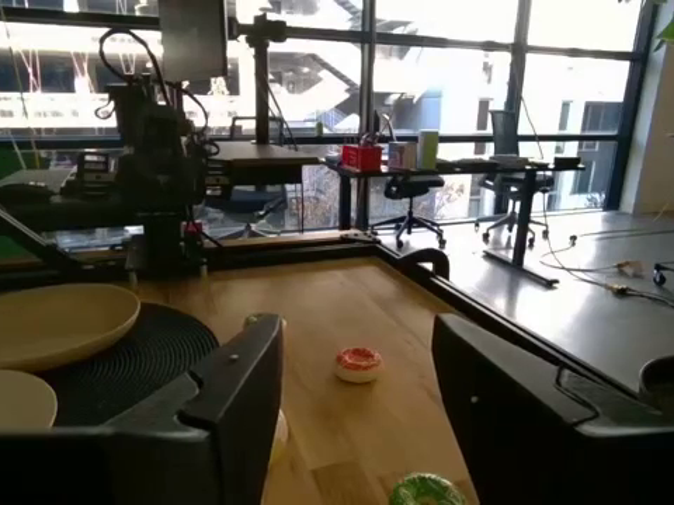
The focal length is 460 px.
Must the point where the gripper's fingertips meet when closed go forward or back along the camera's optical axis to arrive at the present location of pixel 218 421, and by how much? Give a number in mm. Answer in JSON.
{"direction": "back", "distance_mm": 50}

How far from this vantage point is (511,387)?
7.3cm

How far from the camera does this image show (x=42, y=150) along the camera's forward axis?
9.881ft

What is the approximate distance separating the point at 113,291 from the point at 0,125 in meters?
3.15

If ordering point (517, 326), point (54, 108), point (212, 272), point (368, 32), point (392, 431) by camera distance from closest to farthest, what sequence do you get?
point (392, 431) → point (517, 326) → point (212, 272) → point (54, 108) → point (368, 32)

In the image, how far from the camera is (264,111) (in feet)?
5.34

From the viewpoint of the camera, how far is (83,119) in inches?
120.10

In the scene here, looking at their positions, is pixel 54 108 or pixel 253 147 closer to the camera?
pixel 253 147

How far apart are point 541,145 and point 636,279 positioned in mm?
1735

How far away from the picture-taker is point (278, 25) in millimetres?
1471

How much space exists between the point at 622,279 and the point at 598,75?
7.656 ft

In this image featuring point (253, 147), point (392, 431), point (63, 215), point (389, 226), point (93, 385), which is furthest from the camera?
point (389, 226)

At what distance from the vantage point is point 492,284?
3.29 metres

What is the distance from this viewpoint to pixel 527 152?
4526 millimetres

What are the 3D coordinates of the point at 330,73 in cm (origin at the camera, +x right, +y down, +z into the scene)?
(-5.3, -141.1, 360.1)

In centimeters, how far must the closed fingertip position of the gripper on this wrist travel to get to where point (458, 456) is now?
30.0

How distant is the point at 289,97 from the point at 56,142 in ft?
5.53

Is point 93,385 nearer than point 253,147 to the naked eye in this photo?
Yes

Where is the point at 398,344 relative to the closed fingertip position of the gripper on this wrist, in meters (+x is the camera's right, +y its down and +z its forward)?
(0.063, 0.087, 0.419)

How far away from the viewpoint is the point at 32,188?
0.97 metres

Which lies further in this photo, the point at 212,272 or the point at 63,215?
the point at 63,215

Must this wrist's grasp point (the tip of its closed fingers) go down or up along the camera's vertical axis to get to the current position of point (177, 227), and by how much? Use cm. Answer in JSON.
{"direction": "up", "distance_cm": 5.8}

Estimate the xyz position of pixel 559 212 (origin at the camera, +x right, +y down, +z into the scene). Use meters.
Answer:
(2.409, -0.433, 5.014)

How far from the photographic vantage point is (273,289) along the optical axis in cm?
67.9

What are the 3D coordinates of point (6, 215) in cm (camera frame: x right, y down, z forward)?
(-48.9, -5.5, 65.4)

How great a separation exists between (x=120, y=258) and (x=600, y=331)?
8.694ft

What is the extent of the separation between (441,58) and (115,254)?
3.78 metres
